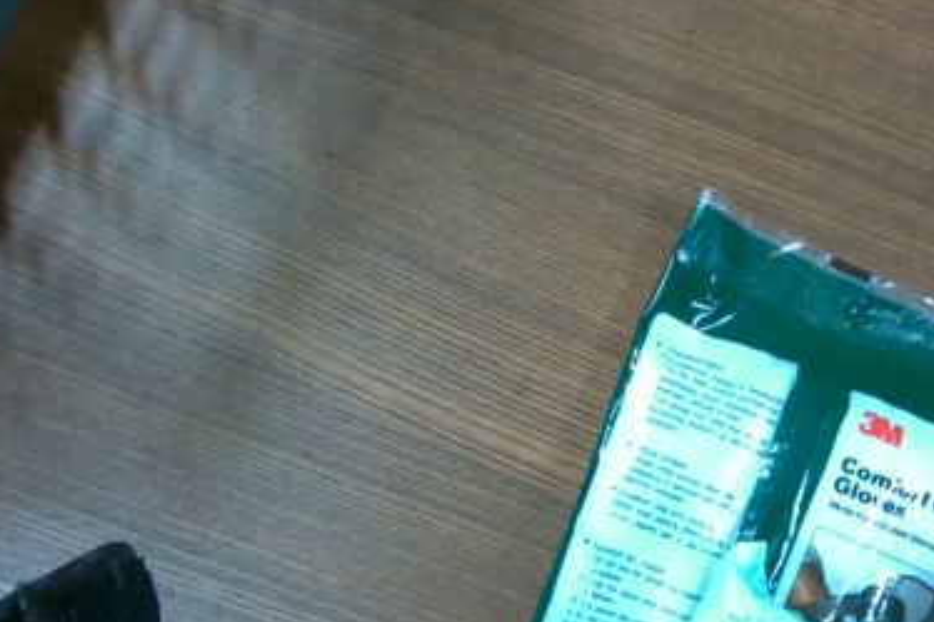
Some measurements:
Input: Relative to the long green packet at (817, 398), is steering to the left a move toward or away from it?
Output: away from
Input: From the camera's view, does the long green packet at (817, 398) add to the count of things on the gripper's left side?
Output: no
